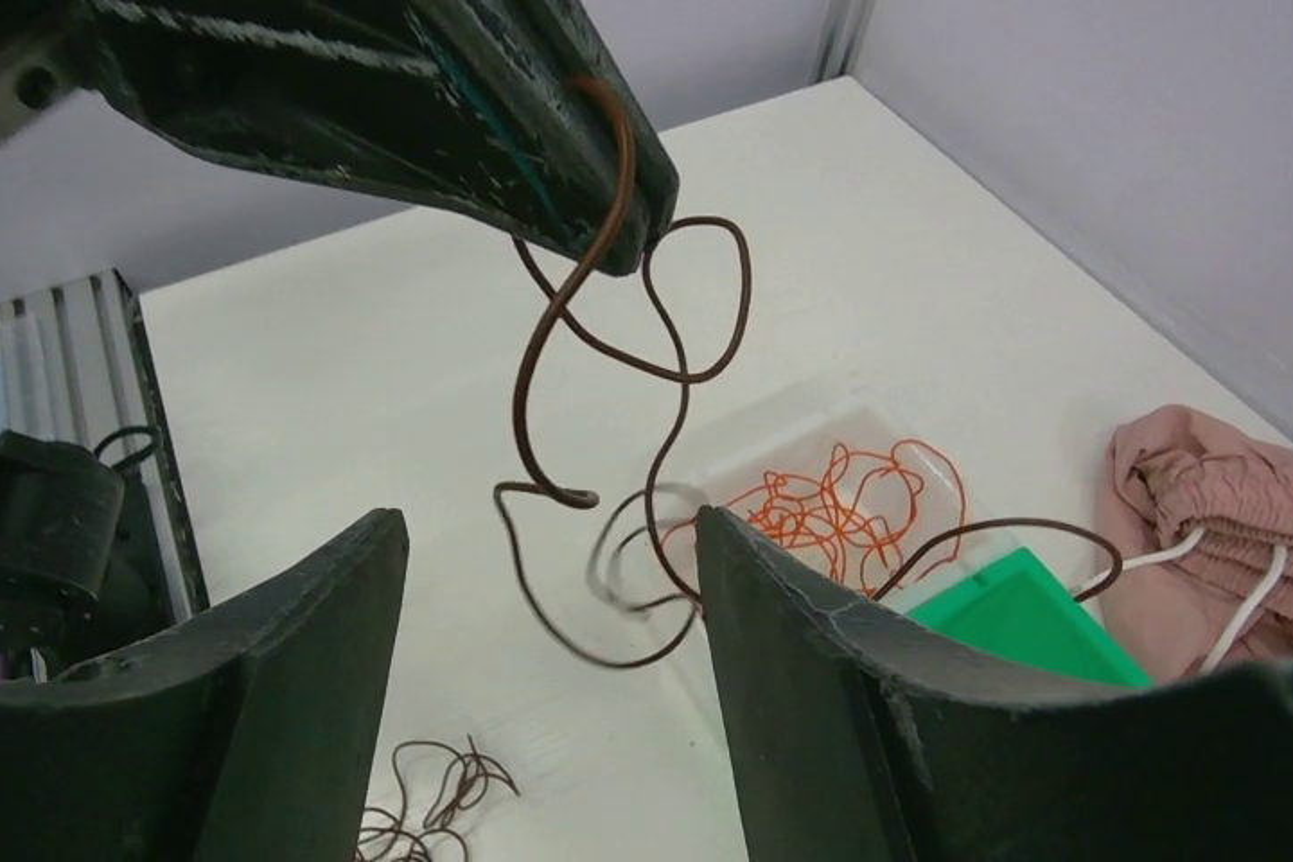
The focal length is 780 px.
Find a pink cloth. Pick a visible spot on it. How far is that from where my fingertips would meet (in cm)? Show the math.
Where the fingertips would meet: pixel (546, 521), depth ≈ 15.0 cm
Pink cloth: pixel (1195, 476), depth ≈ 44.1 cm
Forward = object depth - fingertip depth = 44.1 - 15.0 = 29.1 cm
Right of the fingertips ≈ 36.9 cm
Down from the fingertips ≈ 0.8 cm
Total distance = sqrt(forward^2 + right^2 + down^2) = sqrt(29.1^2 + 36.9^2 + 0.8^2) = 47.0 cm
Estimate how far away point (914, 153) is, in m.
0.708
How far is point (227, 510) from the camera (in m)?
0.510
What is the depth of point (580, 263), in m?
0.113
